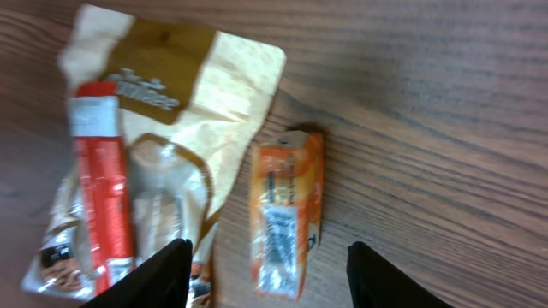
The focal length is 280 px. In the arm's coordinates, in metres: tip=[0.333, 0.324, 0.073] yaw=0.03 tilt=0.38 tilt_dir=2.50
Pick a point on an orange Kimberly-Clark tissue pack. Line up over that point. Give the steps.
Orange Kimberly-Clark tissue pack: at (288, 157)
Where the gripper would land: (291, 220)
Offset right in the picture ≈ -0.002 m
Offset up in the picture ≈ 0.028 m
Picture right, in the arm's axes = (cos(yaw), sin(yaw)) = (cos(0.03), sin(0.03)) = (1.000, 0.030)
Picture up, in the arm's axes = (-sin(yaw), cos(yaw)) = (-0.030, 1.000)
Move = offset right × picture right + offset up × picture up = -0.002 × (1.000, 0.030) + 0.028 × (-0.030, 1.000) = (-0.003, 0.028) m
New position = tip + move = (0.333, 0.324) + (-0.003, 0.028) = (0.330, 0.352) m
Length of the move = √((-0.003)² + 0.028²) = 0.028 m
Lined up already (within 0.02 m)? 0.028 ≥ 0.02, so no
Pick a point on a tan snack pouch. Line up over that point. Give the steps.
Tan snack pouch: at (194, 74)
Where the gripper would land: (291, 220)
Offset right in the picture ≈ -0.068 m
Offset up in the picture ≈ 0.066 m
Picture right, in the arm's axes = (cos(yaw), sin(yaw)) = (cos(0.03), sin(0.03)) = (1.000, 0.030)
Picture up, in the arm's axes = (-sin(yaw), cos(yaw)) = (-0.030, 1.000)
Move = offset right × picture right + offset up × picture up = -0.068 × (1.000, 0.030) + 0.066 × (-0.030, 1.000) = (-0.070, 0.064) m
New position = tip + move = (0.333, 0.324) + (-0.070, 0.064) = (0.263, 0.388) m
Length of the move = √((-0.070)² + 0.064²) = 0.095 m
Lined up already (within 0.02 m)? 0.095 ≥ 0.02, so no
